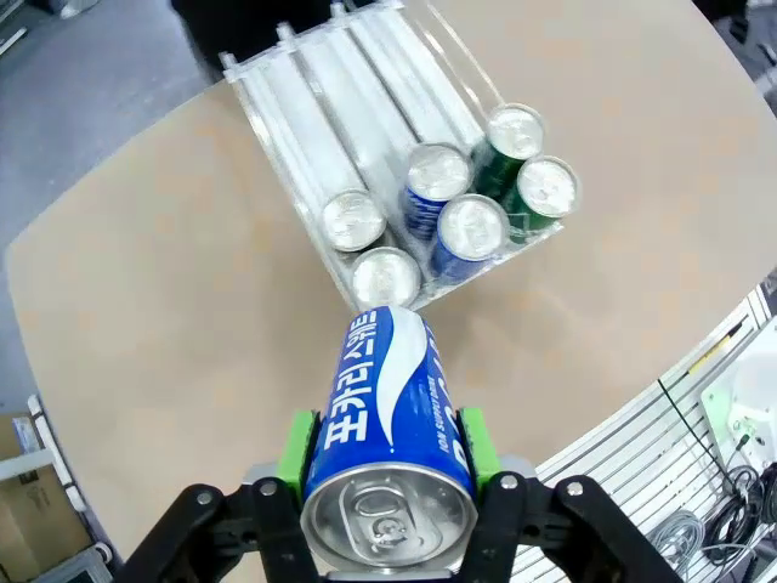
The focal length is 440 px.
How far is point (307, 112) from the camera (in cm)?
47.7
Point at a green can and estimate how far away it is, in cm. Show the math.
Pixel: (543, 194)
Opposite edges: (521, 170), (553, 223)
Span in the image = sqrt((553 - 521)**2 + (223 - 170)**2) = 62 px
Real span ~ 4.9 cm
Depth = focal length * real span / span in the image = 440 * 4.9 / 62 = 34.8 cm
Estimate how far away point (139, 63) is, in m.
1.466
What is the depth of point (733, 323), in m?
0.588
